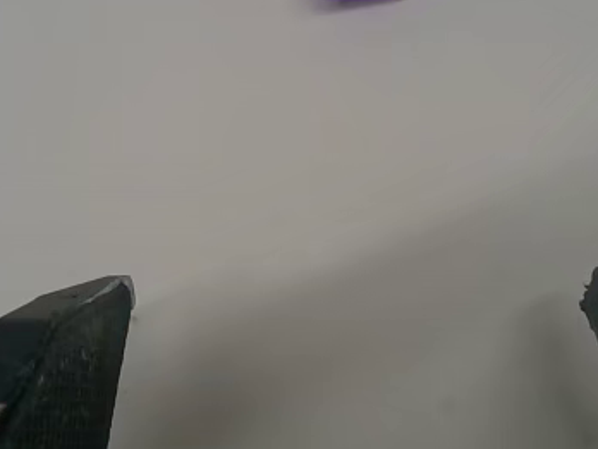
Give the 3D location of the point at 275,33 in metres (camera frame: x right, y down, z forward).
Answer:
(-0.005, -0.044, 0.156)

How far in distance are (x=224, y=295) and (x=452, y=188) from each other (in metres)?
0.048

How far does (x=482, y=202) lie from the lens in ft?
0.423

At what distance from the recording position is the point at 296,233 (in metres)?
0.129

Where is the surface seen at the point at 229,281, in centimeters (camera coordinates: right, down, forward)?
(-1.3, 1.0, 12.4)

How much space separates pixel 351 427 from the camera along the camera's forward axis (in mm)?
109

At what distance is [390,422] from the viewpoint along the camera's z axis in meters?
0.109

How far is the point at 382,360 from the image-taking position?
0.115m

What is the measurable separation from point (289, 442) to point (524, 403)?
0.038m

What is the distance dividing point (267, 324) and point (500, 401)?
0.136ft

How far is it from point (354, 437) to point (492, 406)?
0.023 meters

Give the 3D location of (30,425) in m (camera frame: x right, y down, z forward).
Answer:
(-0.026, 0.020, 0.066)

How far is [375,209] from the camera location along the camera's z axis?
0.130 m

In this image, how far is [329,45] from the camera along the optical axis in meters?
0.154

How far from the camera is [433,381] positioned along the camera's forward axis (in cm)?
11.2

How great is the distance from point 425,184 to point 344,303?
0.030 metres

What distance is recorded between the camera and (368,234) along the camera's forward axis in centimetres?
12.7
